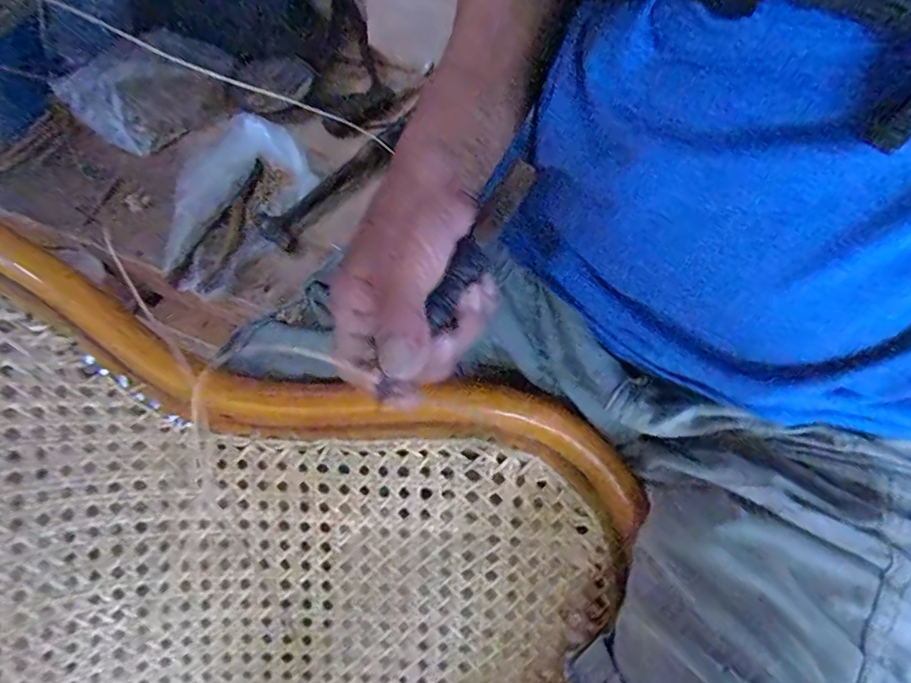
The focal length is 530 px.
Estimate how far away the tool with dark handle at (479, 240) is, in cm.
29.0
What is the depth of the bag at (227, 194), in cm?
51.4
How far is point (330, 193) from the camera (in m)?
0.532
